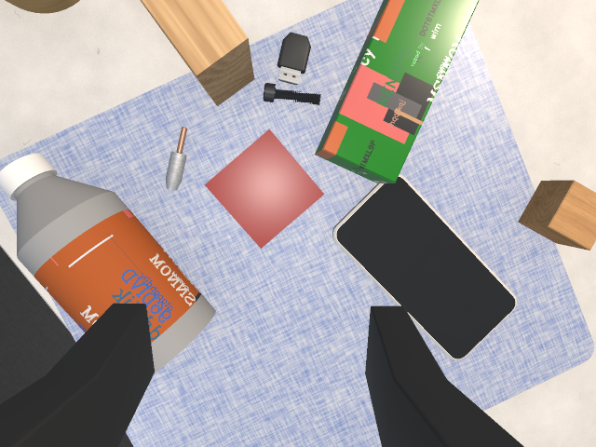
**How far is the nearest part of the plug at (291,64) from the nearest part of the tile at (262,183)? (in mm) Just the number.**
34

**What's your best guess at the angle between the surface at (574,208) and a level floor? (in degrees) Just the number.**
0

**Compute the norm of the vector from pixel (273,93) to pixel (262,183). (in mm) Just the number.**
62

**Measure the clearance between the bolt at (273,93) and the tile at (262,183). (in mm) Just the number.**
18

